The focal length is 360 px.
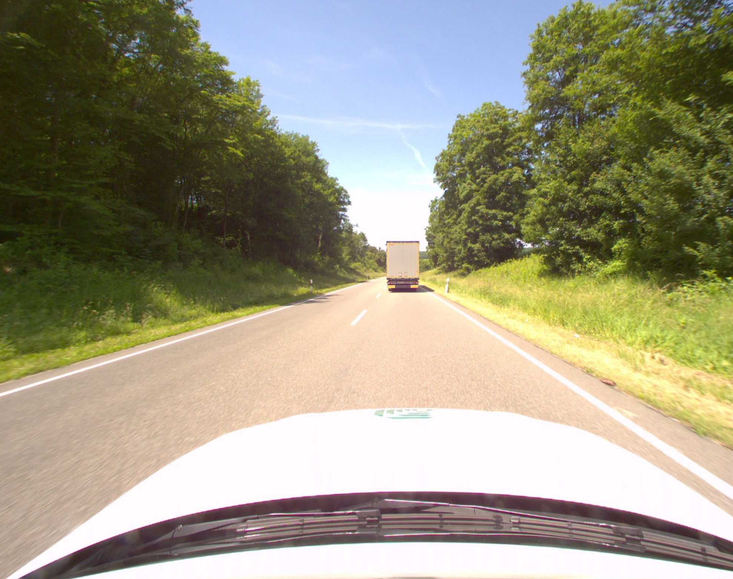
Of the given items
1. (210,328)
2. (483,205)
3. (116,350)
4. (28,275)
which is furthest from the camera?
(483,205)

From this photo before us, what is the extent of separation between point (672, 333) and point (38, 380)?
35.2 ft

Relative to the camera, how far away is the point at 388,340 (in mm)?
8209

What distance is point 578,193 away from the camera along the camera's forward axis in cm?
1656

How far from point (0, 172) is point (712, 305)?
24.1m

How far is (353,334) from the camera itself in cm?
913

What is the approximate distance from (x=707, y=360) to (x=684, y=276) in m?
5.92

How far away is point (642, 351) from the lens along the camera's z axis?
6.38m

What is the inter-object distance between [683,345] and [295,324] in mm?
9437

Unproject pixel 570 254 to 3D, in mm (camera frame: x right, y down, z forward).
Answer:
(10560, -1800, 17683)

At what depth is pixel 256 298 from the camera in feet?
66.1

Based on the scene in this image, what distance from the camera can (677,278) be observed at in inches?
409

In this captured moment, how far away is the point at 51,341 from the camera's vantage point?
886 centimetres

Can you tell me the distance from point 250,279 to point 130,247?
29.8ft

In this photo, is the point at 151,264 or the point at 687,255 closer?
the point at 687,255

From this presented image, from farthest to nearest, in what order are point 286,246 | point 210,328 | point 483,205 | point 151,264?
point 286,246 > point 483,205 > point 151,264 > point 210,328

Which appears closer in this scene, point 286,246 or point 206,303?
point 206,303

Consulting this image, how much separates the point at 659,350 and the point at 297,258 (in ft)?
200

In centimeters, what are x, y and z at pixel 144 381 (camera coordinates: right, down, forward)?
(-316, 130, 563)

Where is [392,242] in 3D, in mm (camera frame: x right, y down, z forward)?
(2277, -3757, 28965)

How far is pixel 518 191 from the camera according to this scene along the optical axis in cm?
3489

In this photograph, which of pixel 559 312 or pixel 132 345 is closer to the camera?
pixel 132 345

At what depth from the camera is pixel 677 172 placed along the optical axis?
7966 millimetres
